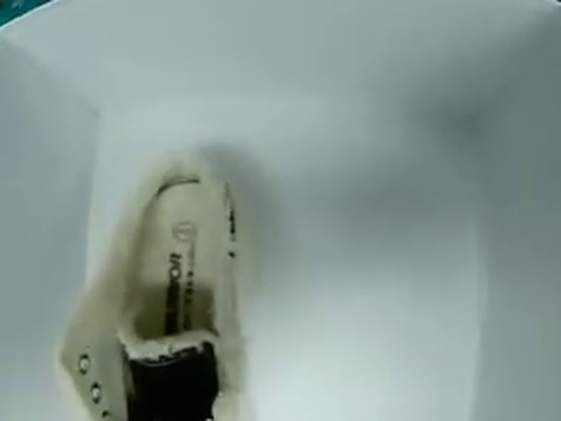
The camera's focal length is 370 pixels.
Less than 4.1 inches between the lens and the shoe at pixel (162,347)? True or false?
False
depth check: the point at (334,86) vs the white box at pixel (547,312), which is farther
The point at (334,86)
Depth of the point at (473,61) from the viewer? Measure in inches.
7.7 inches
Tell me the distance from the camera to the point at (259,340). Measure in inches.
9.0 inches
Camera-to-point at (315,294) range? Measure in inches.
9.2 inches
Which is farther from the spot the photo was taken from, the point at (127,404) or the point at (296,237)?
The point at (296,237)
Kindly provide the distance between the white box at pixel (547,312) and the point at (315,294). Measure in inches.
5.7 inches
